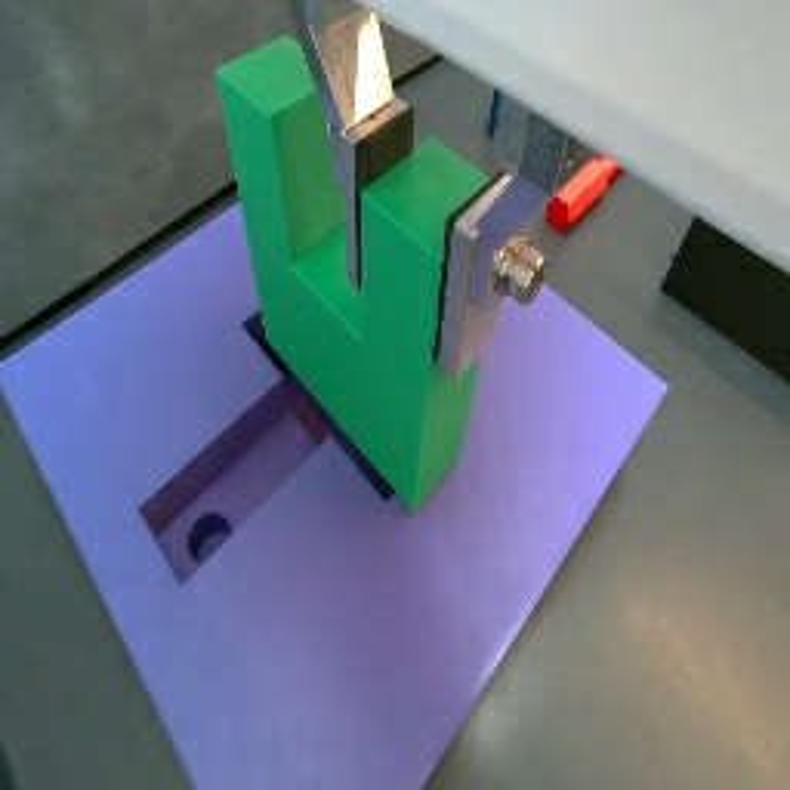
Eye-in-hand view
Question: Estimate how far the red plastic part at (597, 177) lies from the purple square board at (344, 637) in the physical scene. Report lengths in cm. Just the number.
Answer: 32.3

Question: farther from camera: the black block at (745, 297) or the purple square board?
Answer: black block

